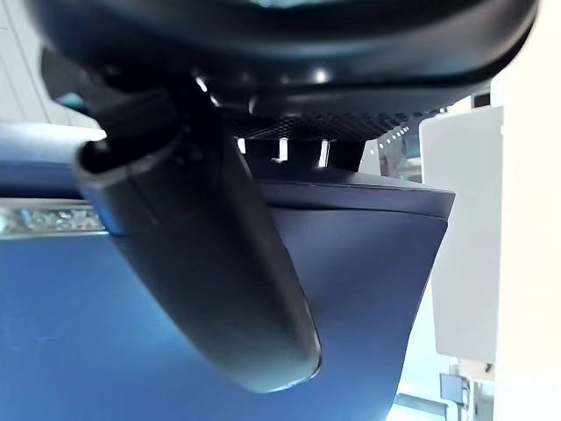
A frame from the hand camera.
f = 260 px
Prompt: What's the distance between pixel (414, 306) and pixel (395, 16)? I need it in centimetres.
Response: 11.8

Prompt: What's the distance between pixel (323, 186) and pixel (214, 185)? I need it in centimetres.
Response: 4.3

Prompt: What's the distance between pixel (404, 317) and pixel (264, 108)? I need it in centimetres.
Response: 11.0

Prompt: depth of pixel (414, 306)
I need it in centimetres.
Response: 12.2

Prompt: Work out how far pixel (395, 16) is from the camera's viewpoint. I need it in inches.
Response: 1.6

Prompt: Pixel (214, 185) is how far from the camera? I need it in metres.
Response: 0.054

